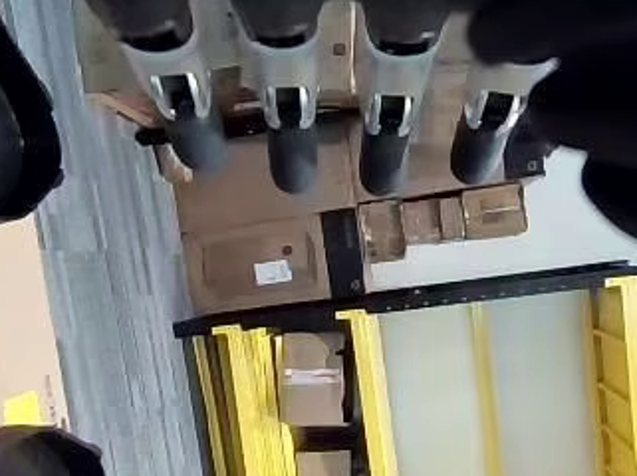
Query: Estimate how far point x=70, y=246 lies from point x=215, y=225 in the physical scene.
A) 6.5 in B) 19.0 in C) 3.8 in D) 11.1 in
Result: B)
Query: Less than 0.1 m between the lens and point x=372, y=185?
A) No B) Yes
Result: A)
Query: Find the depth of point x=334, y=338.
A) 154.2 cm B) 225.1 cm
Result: A)
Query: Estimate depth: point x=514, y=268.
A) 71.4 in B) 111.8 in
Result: A)
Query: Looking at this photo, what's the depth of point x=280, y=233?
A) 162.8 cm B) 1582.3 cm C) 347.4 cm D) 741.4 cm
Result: A)
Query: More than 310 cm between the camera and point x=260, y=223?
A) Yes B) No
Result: B)
